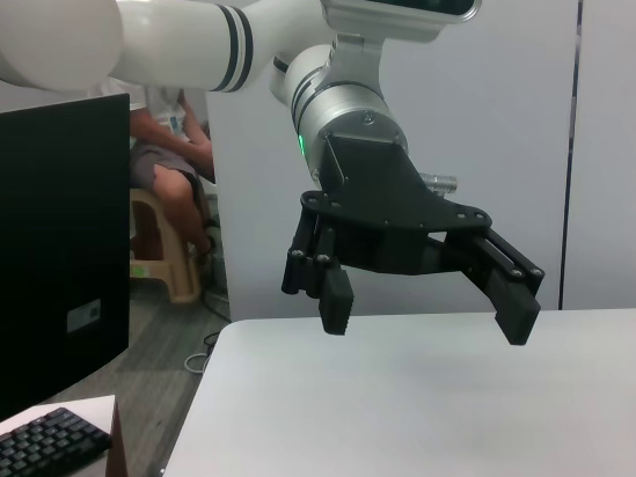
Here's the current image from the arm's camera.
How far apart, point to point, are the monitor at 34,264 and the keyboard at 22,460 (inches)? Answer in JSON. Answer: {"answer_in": 10.2}
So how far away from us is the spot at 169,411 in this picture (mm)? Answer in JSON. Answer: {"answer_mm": 1986}
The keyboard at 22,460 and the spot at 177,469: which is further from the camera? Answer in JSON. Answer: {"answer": "keyboard at 22,460"}
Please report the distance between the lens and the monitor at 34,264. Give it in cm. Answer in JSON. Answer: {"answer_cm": 78.7}
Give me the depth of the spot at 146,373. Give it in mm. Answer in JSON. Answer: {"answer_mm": 2186}
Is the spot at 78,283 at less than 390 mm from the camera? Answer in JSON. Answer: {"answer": false}
